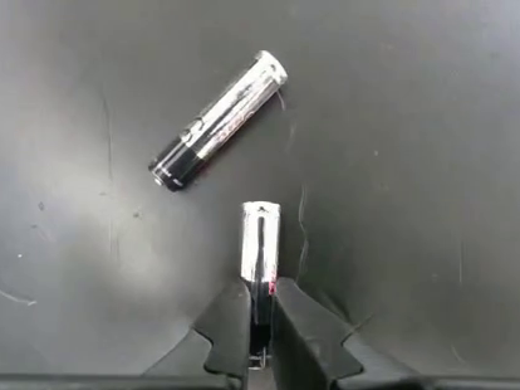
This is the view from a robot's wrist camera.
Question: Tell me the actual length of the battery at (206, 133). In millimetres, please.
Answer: 43 mm

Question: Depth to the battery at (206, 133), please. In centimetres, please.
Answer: 10.4 cm

